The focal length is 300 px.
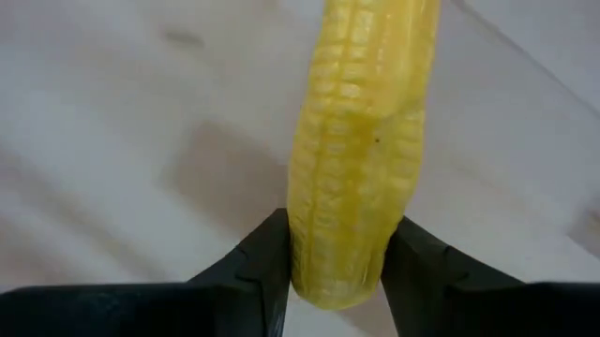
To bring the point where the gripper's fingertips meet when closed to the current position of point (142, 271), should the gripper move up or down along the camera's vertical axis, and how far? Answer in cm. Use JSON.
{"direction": "down", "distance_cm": 2.8}

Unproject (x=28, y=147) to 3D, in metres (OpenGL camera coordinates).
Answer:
(-0.122, 0.010, -0.134)

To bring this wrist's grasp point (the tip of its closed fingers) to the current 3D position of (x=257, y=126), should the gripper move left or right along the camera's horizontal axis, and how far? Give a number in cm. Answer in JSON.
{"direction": "left", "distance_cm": 3.0}

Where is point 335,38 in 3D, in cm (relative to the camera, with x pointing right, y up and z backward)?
(0.8, 3.3, -7.6)

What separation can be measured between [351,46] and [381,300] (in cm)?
11.3

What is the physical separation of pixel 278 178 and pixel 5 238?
0.433 feet

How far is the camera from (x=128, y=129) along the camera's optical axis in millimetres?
131

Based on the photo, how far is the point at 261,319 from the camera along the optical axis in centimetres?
6.1

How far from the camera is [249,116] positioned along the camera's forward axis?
12.8 centimetres

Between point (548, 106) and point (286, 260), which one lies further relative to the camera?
point (548, 106)

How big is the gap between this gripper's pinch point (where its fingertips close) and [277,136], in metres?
0.044

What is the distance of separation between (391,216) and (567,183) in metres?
0.100

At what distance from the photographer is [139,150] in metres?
0.132

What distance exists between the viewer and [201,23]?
123 millimetres

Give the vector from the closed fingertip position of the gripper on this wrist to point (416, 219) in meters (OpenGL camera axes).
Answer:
(0.039, -0.003, -0.023)

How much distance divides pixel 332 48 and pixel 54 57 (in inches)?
4.89

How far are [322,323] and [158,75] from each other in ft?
0.435

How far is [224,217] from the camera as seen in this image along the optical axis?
135mm

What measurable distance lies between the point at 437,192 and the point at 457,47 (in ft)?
0.196

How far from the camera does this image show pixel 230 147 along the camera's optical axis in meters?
0.130

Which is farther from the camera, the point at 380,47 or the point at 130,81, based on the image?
the point at 130,81

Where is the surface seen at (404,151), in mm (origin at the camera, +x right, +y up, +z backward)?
(26, 5, -79)

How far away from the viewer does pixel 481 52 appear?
121 millimetres

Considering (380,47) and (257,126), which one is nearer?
(380,47)

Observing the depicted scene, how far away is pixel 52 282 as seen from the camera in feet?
0.469
